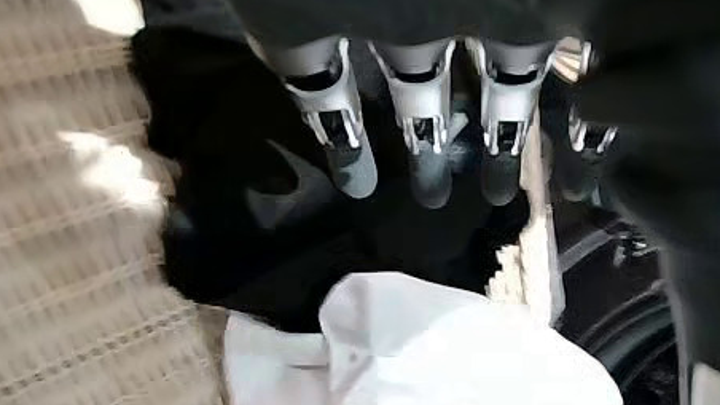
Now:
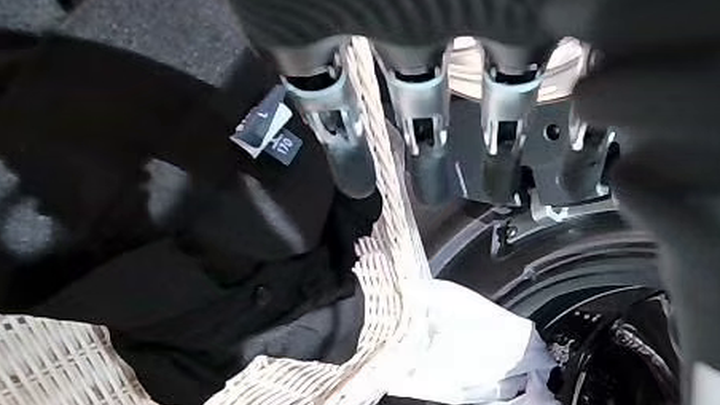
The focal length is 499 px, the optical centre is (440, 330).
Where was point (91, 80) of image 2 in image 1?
hidden
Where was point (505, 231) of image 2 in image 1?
[632, 243]
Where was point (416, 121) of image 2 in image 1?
on the gripper
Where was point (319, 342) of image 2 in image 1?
hidden
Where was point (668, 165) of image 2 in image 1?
on the gripper
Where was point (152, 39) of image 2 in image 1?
hidden
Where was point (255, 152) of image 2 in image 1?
hidden
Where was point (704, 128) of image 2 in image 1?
on the gripper
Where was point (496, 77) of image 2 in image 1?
on the gripper
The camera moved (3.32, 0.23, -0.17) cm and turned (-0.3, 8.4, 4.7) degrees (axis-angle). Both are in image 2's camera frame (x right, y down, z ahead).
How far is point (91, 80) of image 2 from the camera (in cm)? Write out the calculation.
In image 1: hidden, so can't triangulate
Estimated depth ≈ 17.6 cm
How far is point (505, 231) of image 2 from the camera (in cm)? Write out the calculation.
In image 1: (632, 243)
Lens distortion: small
Without the rotation = (632, 243) rotated by (0.3, -8.4, -4.7) degrees = (545, 232)
Shift in x = 545 - 505 = 40 px
Pixels from centre = 545 - 440 = 105 px
Depth = (focal length · move right - pixels from centre · move ahead) / shift = (499 · 3.32 - 105 · (-0.17)) / 40 = (1656.68 - (-17.85)) / 40 = 1674.53 / 40 = 41.9 cm
